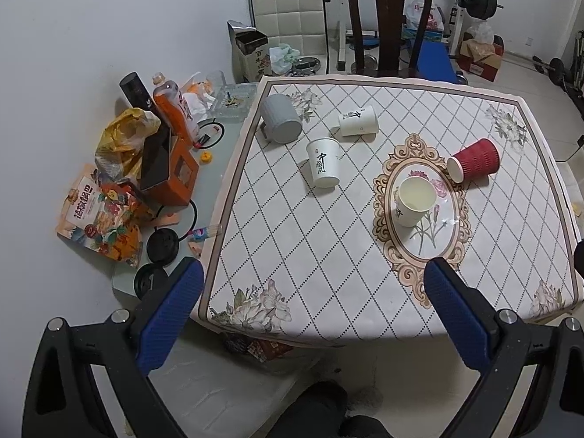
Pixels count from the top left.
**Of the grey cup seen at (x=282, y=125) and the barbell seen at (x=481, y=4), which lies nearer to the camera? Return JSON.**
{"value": "grey cup"}

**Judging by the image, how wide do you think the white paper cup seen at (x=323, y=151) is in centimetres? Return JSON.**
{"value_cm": 6.3}

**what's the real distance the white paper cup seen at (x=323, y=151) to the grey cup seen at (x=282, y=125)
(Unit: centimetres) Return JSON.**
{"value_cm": 12.8}

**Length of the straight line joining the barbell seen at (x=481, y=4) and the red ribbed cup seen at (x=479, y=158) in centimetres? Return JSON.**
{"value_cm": 188.3}

